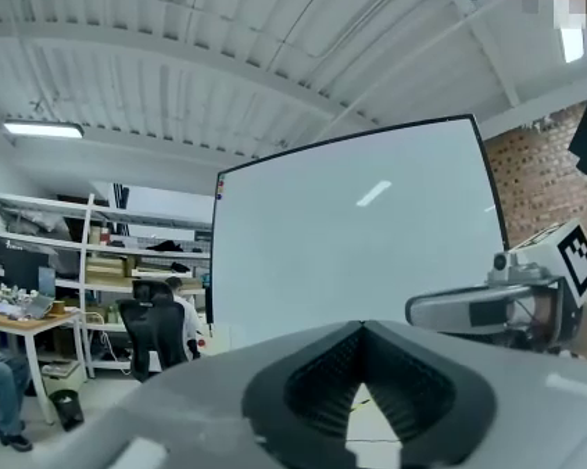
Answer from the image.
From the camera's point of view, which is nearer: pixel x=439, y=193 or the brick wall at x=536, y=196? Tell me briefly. It's pixel x=439, y=193.
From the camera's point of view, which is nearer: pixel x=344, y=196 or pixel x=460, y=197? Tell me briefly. It's pixel x=460, y=197.
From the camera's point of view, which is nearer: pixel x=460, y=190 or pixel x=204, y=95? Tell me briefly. It's pixel x=460, y=190.
